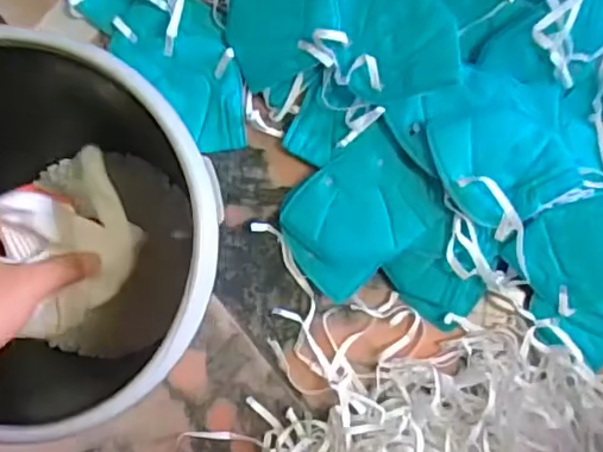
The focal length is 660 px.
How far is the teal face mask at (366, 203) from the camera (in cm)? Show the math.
Endpoints: (296, 264), (412, 167)
Physical span ≈ 14.2 cm
Span in pixels = sqrt((412 - 296)^2 + (264 - 167)^2) = 151 px
Distance = focal length * physical span / span in pixels = 660 * 14.2 / 151 = 62.1 cm
